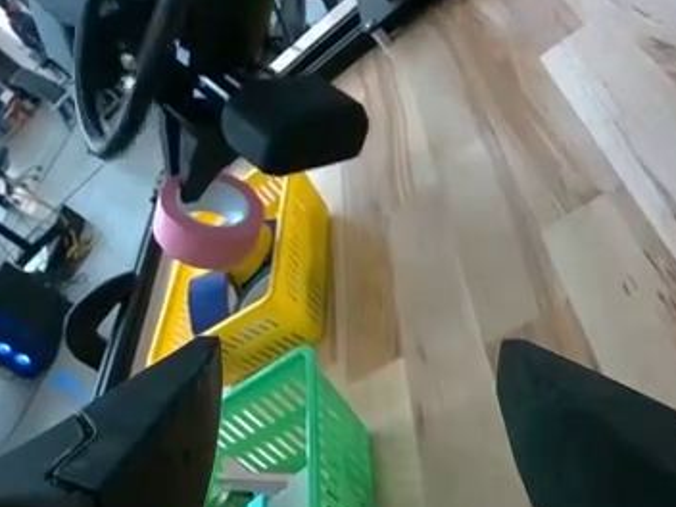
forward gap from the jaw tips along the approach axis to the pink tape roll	9.1 in
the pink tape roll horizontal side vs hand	left
